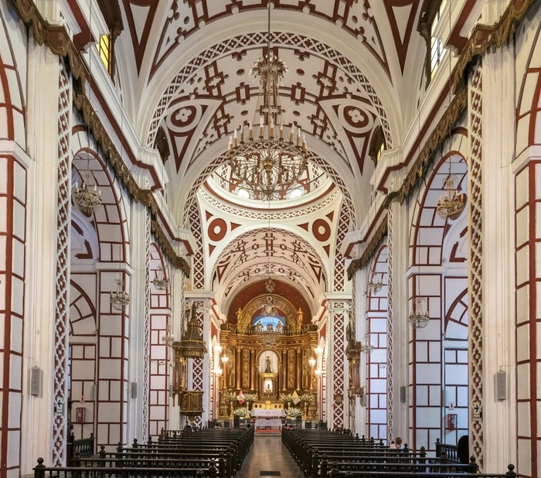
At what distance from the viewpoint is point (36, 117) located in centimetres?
924

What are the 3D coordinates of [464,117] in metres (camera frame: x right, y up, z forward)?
(2.90, 1.81, 11.58)

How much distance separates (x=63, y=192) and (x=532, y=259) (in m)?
5.88

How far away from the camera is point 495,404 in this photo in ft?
29.8

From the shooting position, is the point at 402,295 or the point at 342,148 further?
the point at 342,148

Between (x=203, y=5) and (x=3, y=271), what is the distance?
9.27 m

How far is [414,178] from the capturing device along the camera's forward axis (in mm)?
15133

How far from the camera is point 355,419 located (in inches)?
931

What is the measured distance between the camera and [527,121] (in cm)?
871

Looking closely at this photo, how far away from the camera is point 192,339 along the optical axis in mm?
24156

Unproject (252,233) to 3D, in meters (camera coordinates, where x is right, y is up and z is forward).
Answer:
(-0.77, 0.25, 32.91)

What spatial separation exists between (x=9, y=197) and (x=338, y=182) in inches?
624

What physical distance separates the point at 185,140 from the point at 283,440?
37.4 ft

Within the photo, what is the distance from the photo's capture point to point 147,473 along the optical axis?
8.22 meters

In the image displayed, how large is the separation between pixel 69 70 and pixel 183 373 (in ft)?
50.9

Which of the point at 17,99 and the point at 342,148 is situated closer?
the point at 17,99

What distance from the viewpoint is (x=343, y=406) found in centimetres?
2961

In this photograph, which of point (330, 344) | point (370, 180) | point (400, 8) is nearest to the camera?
point (400, 8)

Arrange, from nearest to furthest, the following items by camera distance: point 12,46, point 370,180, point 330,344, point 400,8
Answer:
point 12,46
point 400,8
point 370,180
point 330,344

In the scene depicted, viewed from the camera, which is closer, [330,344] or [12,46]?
[12,46]

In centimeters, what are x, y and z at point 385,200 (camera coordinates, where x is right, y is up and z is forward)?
(264, 88, 1777)

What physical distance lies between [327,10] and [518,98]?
27.5 feet

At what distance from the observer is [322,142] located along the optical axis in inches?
904
